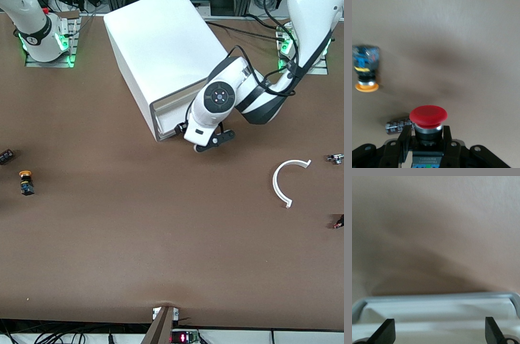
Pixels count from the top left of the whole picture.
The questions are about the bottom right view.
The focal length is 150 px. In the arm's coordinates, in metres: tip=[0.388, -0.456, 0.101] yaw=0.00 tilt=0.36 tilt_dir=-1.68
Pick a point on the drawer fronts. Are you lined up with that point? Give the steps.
Drawer fronts: at (437, 326)
Spot straight below the gripper: (446, 272)
Gap right in the image ≈ -0.007 m
Gap up in the image ≈ -0.030 m
Image right, in the arm's axes = (cos(yaw), sin(yaw)) = (cos(0.00), sin(0.00)) = (1.000, 0.000)
Image up, in the arm's axes = (-sin(yaw), cos(yaw)) = (0.000, 1.000)
Move = gap right × image right + gap up × image up = -0.007 × (1.000, 0.000) + (-0.030) × (0.000, 1.000) = (-0.007, -0.030) m
New position = tip + move = (0.388, -0.456) + (-0.007, -0.030) = (0.381, -0.486) m
Length of the move = √((-0.007)² + (-0.030)²) = 0.031 m
Lined up (within 0.02 m)? 0.031 ≥ 0.02, so no
